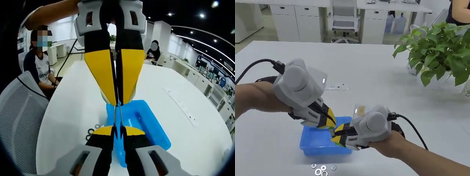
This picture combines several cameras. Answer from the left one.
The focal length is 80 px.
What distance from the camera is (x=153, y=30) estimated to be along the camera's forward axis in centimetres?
337.8

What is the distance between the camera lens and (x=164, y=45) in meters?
3.314

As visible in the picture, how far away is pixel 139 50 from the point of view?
0.062 meters

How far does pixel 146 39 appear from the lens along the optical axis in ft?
11.853

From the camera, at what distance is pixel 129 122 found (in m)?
0.229

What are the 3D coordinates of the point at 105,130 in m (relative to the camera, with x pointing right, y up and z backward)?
(-0.015, -0.049, -0.086)

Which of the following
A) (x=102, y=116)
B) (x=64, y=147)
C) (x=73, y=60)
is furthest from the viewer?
(x=73, y=60)

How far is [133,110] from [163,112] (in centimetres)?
13.4

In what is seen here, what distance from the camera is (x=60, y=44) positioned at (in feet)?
8.782

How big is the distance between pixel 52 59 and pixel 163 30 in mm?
5067

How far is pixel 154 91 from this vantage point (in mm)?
396

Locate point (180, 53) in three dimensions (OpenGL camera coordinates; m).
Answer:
(3.977, 2.250, -3.831)

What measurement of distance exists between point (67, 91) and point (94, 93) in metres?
0.123

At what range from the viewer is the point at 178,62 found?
2.300 metres

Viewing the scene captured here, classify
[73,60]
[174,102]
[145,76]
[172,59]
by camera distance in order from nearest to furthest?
[174,102], [145,76], [172,59], [73,60]

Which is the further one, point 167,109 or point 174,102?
point 174,102

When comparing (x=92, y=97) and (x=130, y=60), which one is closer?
(x=130, y=60)

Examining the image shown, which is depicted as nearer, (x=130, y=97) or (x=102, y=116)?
(x=130, y=97)

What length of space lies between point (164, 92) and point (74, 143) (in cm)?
46.0

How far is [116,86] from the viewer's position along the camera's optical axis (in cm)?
6.7

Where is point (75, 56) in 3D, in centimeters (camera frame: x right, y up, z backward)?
(-205.6, 155.2, -343.9)

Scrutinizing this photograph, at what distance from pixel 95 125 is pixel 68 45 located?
15.156 feet

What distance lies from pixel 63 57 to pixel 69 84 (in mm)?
4056
